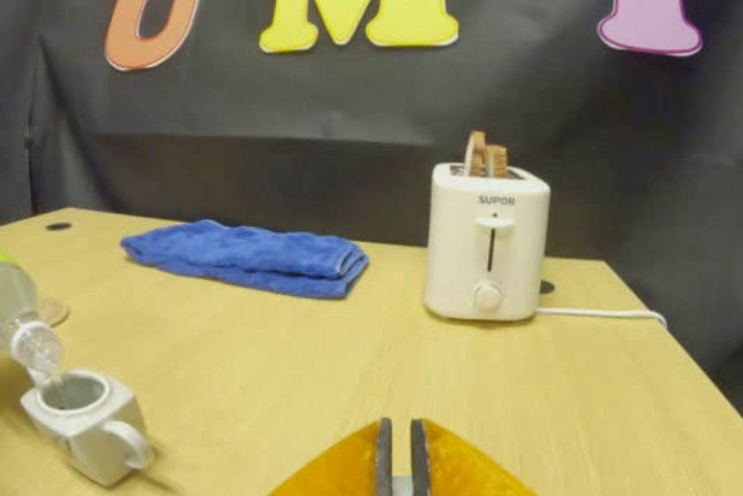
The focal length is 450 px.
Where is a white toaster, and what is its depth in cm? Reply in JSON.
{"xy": [490, 210], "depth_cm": 45.0}
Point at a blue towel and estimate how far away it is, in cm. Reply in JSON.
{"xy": [288, 262], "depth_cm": 57.1}
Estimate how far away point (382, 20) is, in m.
0.667
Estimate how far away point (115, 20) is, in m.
0.791
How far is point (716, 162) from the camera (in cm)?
56.7
